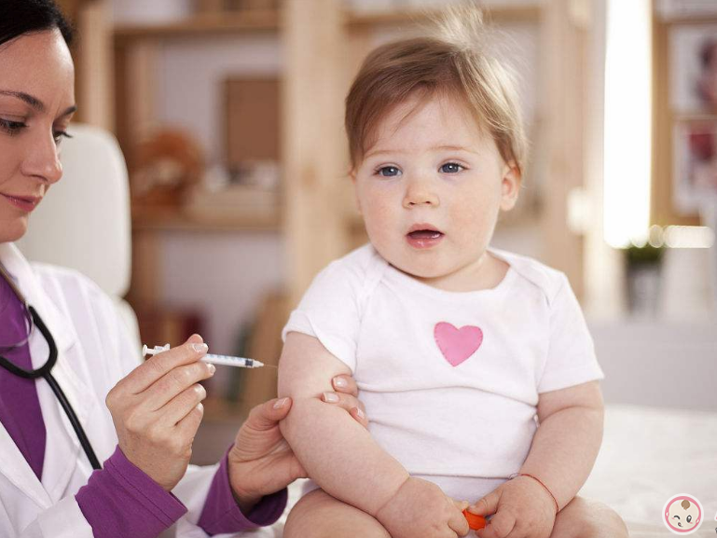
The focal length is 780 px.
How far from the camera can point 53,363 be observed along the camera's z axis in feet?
3.91

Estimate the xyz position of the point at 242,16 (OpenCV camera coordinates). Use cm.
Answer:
(-50, -109, 334)

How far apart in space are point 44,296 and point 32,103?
1.15 ft

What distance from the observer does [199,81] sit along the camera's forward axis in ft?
11.8

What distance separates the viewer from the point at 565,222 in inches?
106

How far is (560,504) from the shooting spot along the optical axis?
95 cm

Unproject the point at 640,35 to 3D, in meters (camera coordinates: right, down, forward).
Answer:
(1.14, -0.94, 3.13)

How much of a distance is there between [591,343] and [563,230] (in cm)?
167

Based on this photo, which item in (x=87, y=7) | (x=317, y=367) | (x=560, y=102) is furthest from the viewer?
(x=87, y=7)

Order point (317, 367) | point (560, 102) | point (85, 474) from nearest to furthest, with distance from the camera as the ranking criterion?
1. point (317, 367)
2. point (85, 474)
3. point (560, 102)

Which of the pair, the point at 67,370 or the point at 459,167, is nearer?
the point at 459,167

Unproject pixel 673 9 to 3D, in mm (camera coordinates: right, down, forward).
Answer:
(1235, -1016, 3034)

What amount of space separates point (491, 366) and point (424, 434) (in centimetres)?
13

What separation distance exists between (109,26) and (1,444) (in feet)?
9.09

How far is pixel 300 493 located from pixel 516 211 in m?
1.84

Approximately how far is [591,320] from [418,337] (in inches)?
68.1

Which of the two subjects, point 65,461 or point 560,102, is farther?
point 560,102

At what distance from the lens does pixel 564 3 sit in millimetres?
2741

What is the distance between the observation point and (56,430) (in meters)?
1.18

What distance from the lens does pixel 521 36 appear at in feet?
10.0

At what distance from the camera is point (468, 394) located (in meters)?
1.01

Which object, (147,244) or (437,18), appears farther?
(147,244)
